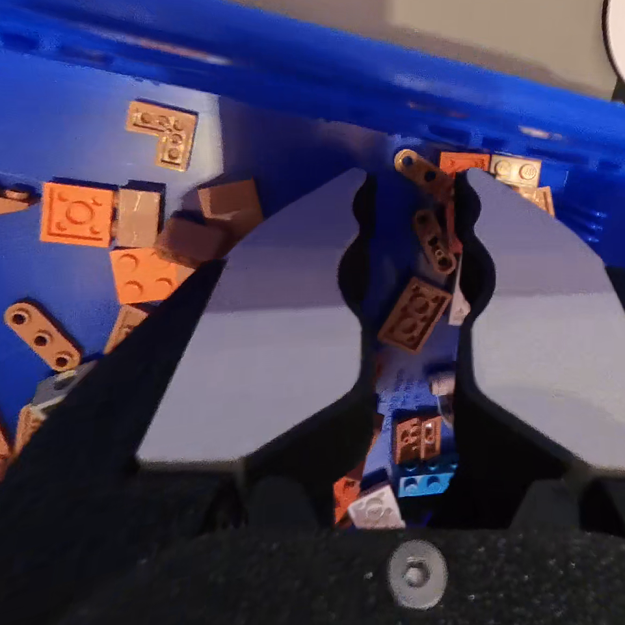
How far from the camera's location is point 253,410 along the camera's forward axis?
0.08m

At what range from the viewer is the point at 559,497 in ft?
0.20

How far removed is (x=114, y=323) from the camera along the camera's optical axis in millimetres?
170

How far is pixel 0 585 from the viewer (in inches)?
2.56

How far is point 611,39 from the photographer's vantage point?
0.455 feet

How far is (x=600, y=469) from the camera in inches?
2.46

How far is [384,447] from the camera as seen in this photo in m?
0.20

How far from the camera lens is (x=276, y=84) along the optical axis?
85 millimetres

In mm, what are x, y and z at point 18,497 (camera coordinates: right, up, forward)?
(-31, -19, 72)

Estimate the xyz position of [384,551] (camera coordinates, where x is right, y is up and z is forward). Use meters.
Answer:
(0.008, -0.023, 0.057)

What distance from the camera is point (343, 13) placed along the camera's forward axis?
139 mm
